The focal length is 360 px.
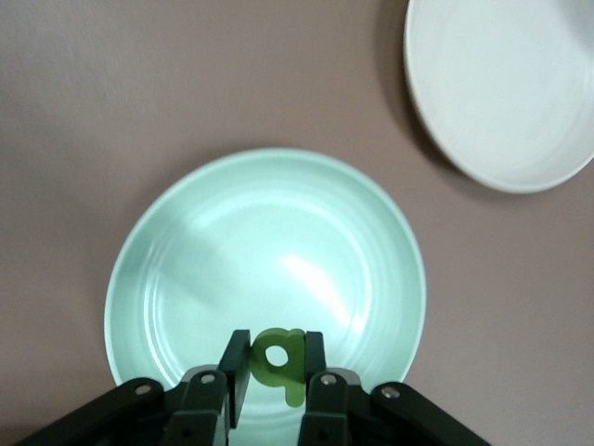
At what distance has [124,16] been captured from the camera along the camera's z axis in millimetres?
207

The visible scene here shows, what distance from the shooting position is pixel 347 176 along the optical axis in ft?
0.731

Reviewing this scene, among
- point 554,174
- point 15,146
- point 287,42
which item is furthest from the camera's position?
point 554,174

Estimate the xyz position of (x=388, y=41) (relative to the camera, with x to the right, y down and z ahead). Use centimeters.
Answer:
(6.3, -13.2, 25.4)

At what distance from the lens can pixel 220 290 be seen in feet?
0.755

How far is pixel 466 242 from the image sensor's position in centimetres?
28.7

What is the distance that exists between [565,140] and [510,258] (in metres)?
0.108

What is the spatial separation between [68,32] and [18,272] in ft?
0.455

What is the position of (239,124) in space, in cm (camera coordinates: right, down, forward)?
(-3.8, -6.6, 23.0)

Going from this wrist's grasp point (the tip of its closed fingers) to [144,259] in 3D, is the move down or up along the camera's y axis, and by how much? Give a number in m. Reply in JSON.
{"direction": "up", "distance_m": 0.044}

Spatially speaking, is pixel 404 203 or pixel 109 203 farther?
pixel 404 203

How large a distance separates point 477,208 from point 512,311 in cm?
9.8

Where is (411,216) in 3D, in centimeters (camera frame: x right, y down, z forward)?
(8.4, -0.7, 27.1)

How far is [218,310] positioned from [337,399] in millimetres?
137

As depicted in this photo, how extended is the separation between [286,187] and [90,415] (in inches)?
6.15

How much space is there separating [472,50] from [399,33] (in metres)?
0.061

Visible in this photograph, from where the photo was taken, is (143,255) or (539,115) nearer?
(143,255)

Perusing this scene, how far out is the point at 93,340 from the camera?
0.711ft

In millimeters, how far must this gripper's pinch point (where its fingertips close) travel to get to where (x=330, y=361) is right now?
102

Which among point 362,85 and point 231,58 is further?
point 362,85

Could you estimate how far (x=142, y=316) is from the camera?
0.210 meters

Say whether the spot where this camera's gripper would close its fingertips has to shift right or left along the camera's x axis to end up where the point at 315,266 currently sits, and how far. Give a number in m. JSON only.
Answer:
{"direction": "right", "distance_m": 0.021}

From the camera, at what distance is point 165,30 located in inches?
8.40

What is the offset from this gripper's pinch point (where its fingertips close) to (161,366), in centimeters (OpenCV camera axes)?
(-7.4, 2.3, 5.4)

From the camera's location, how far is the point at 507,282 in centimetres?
30.3

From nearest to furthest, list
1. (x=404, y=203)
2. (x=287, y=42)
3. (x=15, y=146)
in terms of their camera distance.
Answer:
1. (x=15, y=146)
2. (x=287, y=42)
3. (x=404, y=203)

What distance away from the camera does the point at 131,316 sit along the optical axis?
0.204 meters
